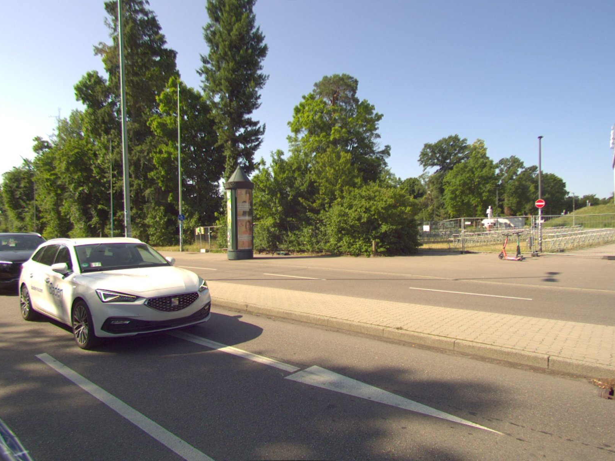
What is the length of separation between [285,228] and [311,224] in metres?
2.98

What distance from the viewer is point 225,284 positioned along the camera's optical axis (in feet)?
35.8

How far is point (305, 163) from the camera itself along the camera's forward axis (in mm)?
25352

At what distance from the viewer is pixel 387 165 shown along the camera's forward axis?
52899 millimetres

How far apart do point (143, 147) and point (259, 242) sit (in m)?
18.5

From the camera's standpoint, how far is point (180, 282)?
5324mm

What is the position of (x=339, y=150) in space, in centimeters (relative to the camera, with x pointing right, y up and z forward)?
(213, 516, 2540)

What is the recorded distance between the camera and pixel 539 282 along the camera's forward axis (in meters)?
12.0

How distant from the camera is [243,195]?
71.7 ft

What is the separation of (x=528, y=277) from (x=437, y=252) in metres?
10.4

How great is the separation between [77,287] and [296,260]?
16.7 metres

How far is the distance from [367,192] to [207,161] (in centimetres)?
2281

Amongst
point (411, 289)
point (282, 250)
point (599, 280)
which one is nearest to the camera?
point (411, 289)

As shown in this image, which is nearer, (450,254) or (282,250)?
(450,254)

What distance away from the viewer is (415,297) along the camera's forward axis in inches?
366

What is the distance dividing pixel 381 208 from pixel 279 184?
293 inches

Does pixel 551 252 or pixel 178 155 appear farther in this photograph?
pixel 178 155

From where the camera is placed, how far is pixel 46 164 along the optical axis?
191 ft

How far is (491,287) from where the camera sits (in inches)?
447

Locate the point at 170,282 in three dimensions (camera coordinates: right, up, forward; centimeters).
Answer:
(-190, -70, 523)

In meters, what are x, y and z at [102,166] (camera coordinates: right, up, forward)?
(-24.27, 7.32, 44.65)

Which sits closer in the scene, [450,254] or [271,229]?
[450,254]

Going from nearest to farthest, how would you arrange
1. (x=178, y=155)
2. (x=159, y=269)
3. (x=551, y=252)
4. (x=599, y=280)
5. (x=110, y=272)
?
(x=110, y=272) → (x=159, y=269) → (x=599, y=280) → (x=551, y=252) → (x=178, y=155)
